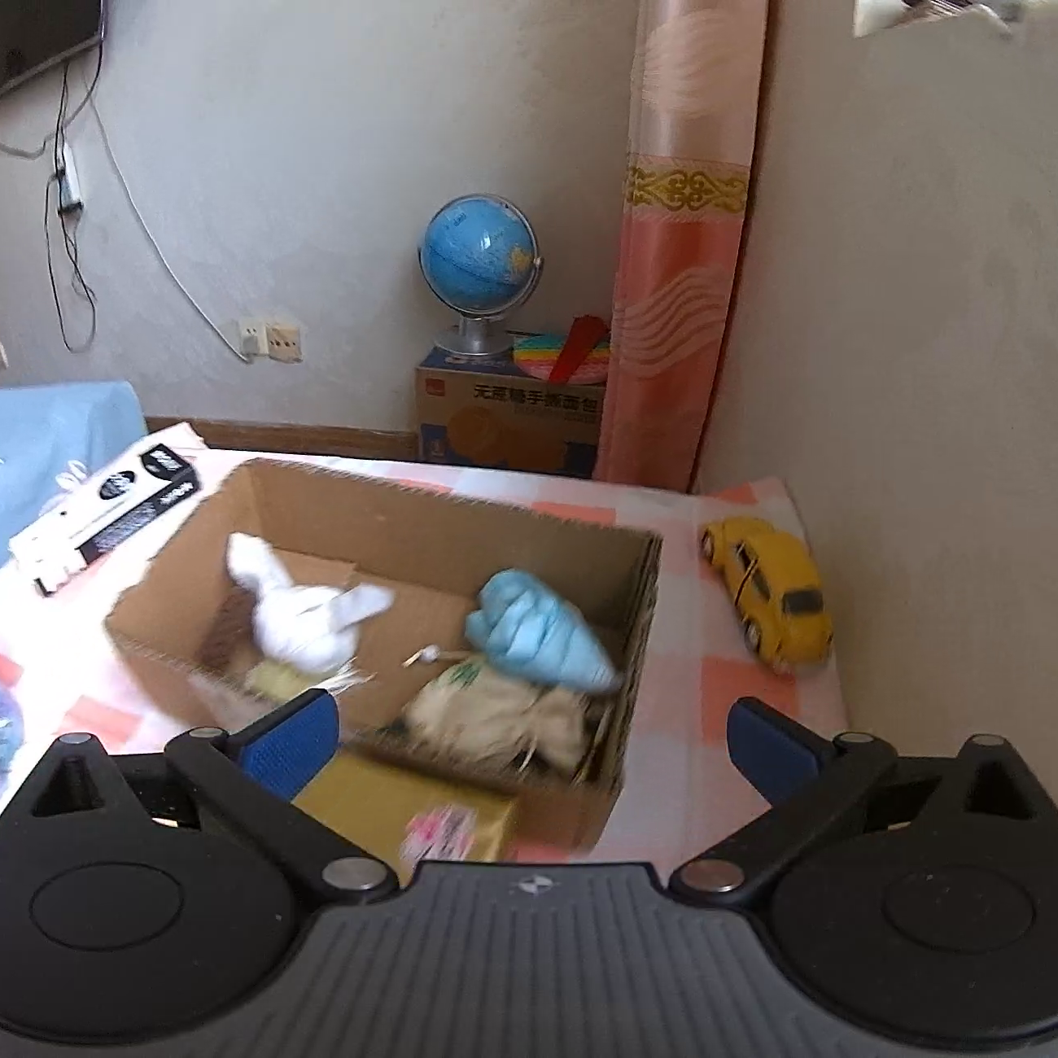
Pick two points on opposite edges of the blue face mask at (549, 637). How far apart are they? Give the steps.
Real span ≈ 3.8 cm
Opposite edges: (518, 679), (574, 605)
Span in pixels = √((574 - 518)² + (679 - 605)²) = 93 px
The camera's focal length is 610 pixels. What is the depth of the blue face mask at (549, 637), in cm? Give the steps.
Distance = focal length × real span / span in pixels = 610 × 3.8 / 93 = 24.9 cm
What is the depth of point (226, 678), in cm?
27.5
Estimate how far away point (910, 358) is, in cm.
26.1
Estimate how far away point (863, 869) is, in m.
0.05
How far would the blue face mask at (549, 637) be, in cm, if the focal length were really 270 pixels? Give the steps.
Distance = focal length × real span / span in pixels = 270 × 3.8 / 93 = 11.0 cm
